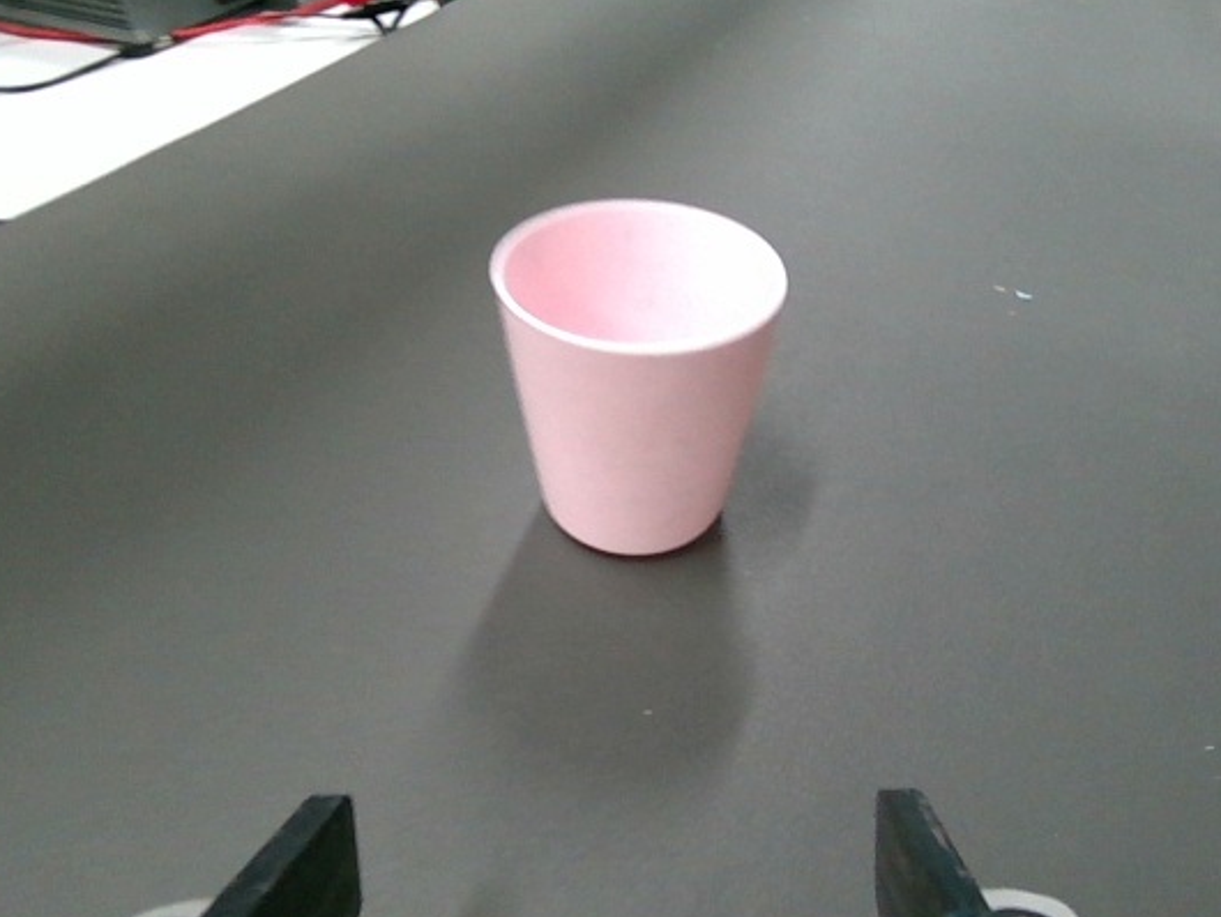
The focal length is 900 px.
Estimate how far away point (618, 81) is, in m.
0.560
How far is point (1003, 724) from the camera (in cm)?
23.2
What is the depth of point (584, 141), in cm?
48.9
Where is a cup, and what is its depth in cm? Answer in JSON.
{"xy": [636, 369], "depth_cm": 20.8}
